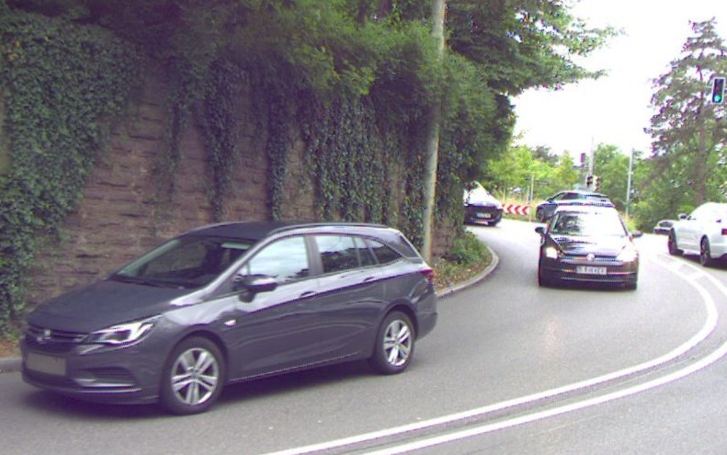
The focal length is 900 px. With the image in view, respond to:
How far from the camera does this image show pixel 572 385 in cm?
851

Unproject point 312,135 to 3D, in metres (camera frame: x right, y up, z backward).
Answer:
(-0.79, 1.36, -13.85)

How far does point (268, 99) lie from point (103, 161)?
10.0ft

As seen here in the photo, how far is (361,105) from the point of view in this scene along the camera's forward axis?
15073 millimetres

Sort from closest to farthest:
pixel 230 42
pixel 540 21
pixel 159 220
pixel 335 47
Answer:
pixel 159 220 < pixel 230 42 < pixel 335 47 < pixel 540 21

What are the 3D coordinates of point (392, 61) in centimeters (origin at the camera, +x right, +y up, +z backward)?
(45, 264, -1517)

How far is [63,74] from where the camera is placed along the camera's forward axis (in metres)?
10.2

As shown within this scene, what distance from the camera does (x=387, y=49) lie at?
49.7 feet

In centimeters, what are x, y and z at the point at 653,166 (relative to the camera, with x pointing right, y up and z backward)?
(2388, 494, -8025)

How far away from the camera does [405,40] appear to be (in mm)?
15376

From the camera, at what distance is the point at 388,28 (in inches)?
599

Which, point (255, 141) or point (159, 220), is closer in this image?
point (159, 220)

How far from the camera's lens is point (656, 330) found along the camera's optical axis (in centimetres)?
1214

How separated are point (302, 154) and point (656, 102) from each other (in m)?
64.6

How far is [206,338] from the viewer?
23.8 feet

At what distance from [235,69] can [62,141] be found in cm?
303

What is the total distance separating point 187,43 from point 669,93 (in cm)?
6742

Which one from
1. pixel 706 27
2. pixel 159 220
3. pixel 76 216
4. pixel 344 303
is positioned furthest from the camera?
pixel 706 27

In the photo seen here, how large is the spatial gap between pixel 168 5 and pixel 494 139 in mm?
9603

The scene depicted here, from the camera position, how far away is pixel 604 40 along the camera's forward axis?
908 inches

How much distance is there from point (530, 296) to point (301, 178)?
439 cm

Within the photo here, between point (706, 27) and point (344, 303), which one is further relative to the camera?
point (706, 27)

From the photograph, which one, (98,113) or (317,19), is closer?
(98,113)
